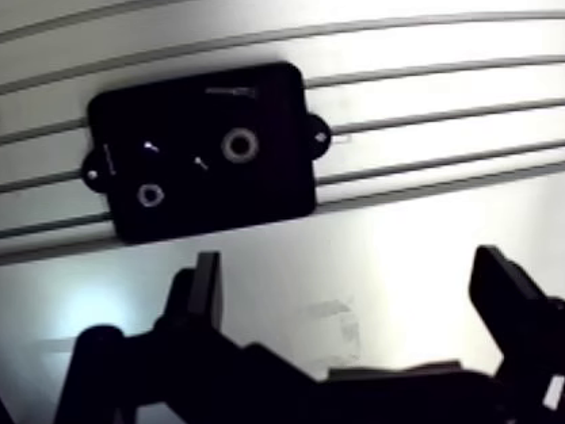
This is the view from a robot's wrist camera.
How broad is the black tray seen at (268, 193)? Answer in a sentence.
It measures about 15 centimeters.

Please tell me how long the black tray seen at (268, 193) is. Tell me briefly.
Around 24 centimeters, longest side.

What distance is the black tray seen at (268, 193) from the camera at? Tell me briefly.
50 centimeters from the camera.

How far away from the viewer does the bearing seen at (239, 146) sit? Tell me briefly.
Maybe 49 centimeters.

